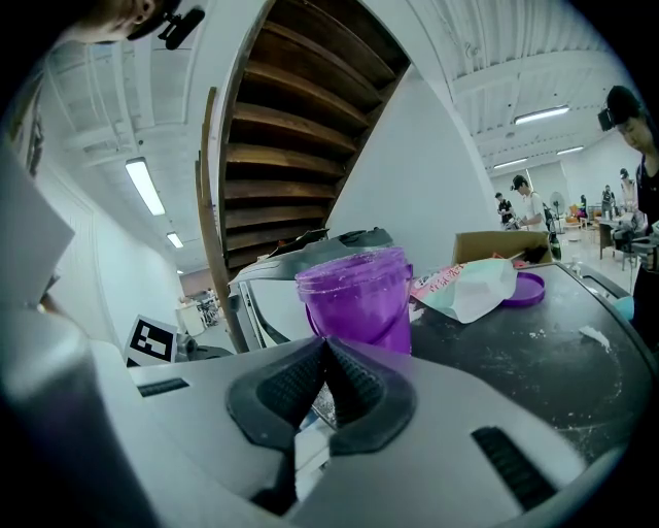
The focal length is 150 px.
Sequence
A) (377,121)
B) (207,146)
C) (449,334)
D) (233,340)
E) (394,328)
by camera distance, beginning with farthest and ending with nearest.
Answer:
(233,340) > (377,121) > (207,146) > (449,334) > (394,328)

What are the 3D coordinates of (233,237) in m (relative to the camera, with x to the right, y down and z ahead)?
(-0.957, -0.235, 1.369)

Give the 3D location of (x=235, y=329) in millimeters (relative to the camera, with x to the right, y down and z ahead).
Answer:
(-921, 653, 1292)

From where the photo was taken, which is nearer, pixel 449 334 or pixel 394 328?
pixel 394 328

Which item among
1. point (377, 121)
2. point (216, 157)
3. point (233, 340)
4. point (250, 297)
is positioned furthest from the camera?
point (233, 340)

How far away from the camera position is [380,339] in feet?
0.57

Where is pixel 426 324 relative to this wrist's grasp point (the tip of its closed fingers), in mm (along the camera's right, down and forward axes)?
(198, 72, 162)

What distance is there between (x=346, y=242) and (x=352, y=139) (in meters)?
1.13

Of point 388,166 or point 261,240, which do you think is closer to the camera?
point 388,166

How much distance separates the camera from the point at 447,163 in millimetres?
955

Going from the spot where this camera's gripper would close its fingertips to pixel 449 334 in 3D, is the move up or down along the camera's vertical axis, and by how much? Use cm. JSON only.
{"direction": "down", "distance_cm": 7.2}

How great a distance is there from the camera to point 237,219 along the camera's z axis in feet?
4.05

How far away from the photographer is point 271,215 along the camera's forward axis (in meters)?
1.48

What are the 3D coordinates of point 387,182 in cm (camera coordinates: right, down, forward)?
(53.3, -74.9, 132.3)

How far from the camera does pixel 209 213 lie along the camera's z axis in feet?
4.16

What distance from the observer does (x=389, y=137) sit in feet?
3.82

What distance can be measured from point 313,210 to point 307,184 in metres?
0.39

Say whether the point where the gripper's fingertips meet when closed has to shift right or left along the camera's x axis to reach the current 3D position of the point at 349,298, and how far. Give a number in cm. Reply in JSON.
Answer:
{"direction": "right", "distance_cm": 2.7}

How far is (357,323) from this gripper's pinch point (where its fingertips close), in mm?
76

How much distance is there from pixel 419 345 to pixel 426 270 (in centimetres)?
131.1

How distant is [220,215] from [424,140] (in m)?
1.77

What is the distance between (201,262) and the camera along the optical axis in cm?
387.5

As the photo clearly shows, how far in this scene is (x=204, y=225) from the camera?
1.24m

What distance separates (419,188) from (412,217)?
0.26 meters

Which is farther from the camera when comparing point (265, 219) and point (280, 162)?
point (265, 219)

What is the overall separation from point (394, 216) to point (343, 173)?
73.4cm

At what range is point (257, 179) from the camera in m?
1.16
